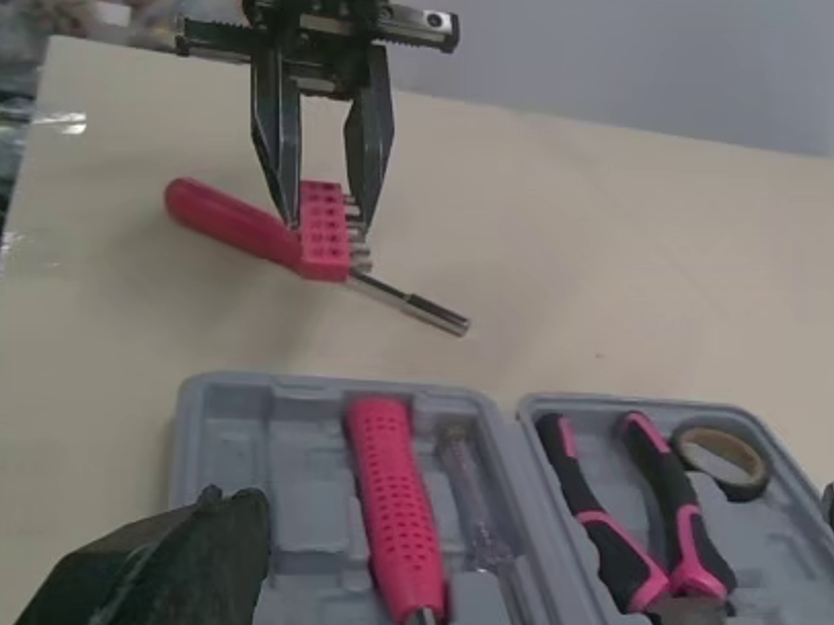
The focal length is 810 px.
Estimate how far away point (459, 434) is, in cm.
31.1
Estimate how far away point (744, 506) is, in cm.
32.6
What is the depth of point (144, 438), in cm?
28.5
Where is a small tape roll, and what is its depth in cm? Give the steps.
Position in the image: (699, 445)
Edge pixels: (686, 429), (763, 490)
Size in pixels = √((763 - 686)² + (490 - 429)²) = 98 px
True size ≈ 4.2 cm
Distance from the camera = focal length × true size / size in pixels = 810 × 4.2 / 98 = 34.7 cm
